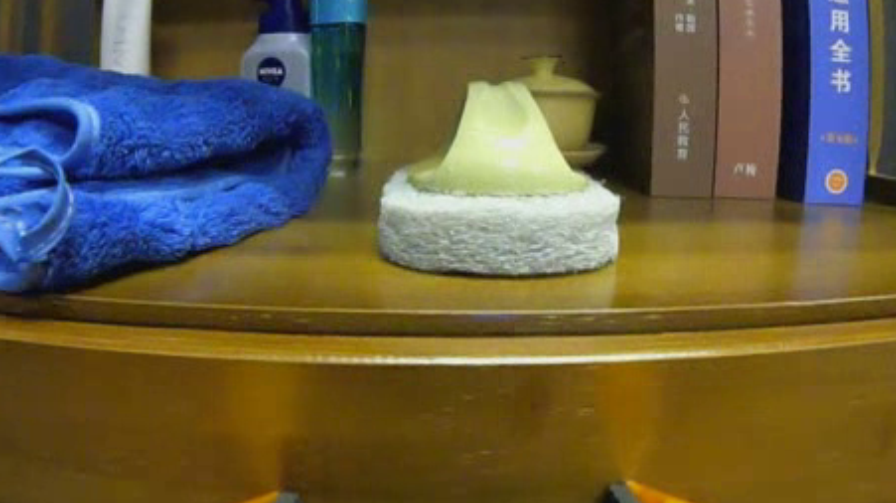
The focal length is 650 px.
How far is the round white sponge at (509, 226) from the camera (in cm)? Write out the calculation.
Real span ≈ 6.7 cm
Opposite edges: (378, 218), (616, 233)
Span in the image = √((616 − 378)² + (233 − 218)²) = 238 px
Distance = focal length × real span ÷ span in the image = 650 × 6.7 ÷ 238 = 18.3 cm
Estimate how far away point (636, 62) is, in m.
0.353
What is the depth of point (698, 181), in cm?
32.6
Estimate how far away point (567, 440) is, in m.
0.128
